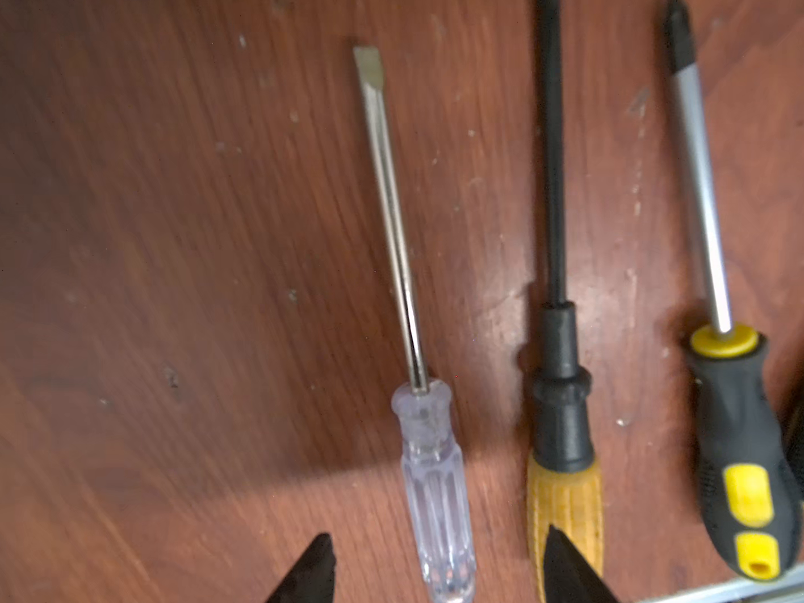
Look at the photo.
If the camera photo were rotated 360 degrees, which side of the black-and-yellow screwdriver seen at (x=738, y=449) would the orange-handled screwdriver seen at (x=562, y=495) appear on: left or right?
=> left
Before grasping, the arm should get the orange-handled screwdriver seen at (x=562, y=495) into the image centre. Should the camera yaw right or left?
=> right
